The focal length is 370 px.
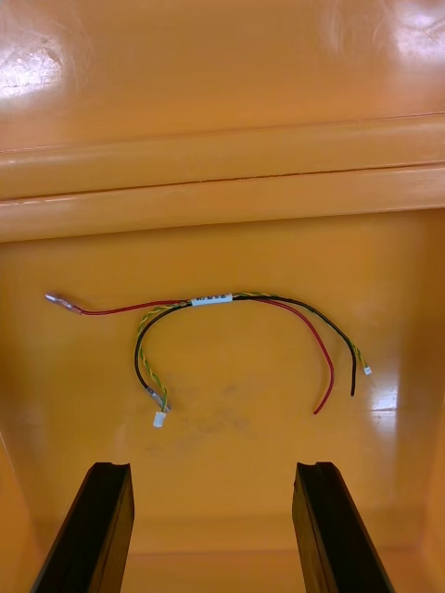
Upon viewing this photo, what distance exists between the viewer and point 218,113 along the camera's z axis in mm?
179

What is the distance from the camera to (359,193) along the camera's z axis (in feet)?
0.427

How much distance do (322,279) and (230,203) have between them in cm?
9.7

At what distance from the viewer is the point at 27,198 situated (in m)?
0.134

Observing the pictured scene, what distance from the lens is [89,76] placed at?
0.174m

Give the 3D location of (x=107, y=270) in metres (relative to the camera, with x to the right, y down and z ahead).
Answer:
(-0.061, -0.015, 0.208)

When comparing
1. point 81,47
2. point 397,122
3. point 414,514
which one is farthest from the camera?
point 414,514

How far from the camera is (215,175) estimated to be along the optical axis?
0.425ft

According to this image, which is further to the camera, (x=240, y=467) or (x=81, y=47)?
(x=240, y=467)

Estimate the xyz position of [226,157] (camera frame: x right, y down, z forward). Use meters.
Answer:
(0.004, -0.048, 0.128)

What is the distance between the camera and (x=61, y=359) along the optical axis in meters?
0.230

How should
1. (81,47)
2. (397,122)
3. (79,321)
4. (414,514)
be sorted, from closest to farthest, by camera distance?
(397,122) → (81,47) → (79,321) → (414,514)

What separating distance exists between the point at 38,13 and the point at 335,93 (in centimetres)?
14.3

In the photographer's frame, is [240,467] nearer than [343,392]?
No

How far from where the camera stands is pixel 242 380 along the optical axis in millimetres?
233

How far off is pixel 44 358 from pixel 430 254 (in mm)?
238

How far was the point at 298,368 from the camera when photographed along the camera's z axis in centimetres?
22.9

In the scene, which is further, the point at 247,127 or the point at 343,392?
the point at 343,392

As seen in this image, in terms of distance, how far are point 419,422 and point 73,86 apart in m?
0.285

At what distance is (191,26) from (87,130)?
0.069m

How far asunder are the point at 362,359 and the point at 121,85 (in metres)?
0.201

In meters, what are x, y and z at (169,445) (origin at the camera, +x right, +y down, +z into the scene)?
(-0.031, 0.103, 0.252)

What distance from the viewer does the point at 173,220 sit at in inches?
5.30
